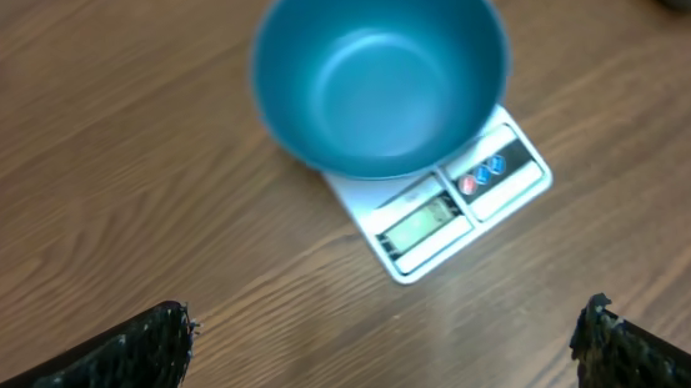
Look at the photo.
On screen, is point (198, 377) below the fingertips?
Yes
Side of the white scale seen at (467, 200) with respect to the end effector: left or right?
Right
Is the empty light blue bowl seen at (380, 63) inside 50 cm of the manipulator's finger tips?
Yes
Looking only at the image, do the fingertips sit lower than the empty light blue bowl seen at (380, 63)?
Yes
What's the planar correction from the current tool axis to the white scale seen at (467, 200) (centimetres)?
Right: 6.4 cm / down: 8.2 cm
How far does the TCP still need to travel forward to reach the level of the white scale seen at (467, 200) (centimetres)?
~21.1 cm
